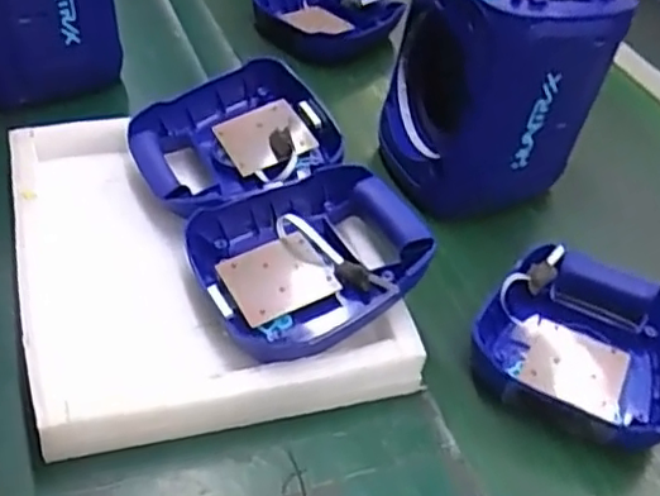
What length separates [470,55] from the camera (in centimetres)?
70.0

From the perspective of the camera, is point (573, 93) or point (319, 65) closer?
point (573, 93)

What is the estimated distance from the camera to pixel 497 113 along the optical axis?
0.71 meters

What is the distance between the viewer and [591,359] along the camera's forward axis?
64.5cm

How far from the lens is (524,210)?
811mm

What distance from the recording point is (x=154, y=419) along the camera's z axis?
0.53m

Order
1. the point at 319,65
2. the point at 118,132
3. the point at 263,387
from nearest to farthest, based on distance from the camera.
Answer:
the point at 263,387 < the point at 118,132 < the point at 319,65

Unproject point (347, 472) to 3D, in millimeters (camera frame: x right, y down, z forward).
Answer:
(12, 161, 548)

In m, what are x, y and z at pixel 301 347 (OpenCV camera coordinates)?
(-0.021, 0.073, 0.564)

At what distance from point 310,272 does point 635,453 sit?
0.29 m

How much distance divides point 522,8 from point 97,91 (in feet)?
1.64

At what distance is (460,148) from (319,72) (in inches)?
13.59

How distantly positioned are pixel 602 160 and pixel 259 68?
0.40 m

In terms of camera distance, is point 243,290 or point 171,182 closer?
point 243,290

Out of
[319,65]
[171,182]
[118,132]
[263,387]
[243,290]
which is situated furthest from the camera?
[319,65]

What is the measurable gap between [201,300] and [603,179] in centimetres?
50.4

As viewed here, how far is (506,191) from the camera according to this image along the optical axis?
31.41 inches

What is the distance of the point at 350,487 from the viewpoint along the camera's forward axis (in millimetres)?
542

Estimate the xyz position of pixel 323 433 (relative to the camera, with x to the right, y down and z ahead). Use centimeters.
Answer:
(-0.5, 13.8, 57.1)

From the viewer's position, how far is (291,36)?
101.9cm

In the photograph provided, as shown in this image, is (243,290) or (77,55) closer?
(243,290)

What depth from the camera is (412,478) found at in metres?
0.55

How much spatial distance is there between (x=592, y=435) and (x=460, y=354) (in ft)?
0.39
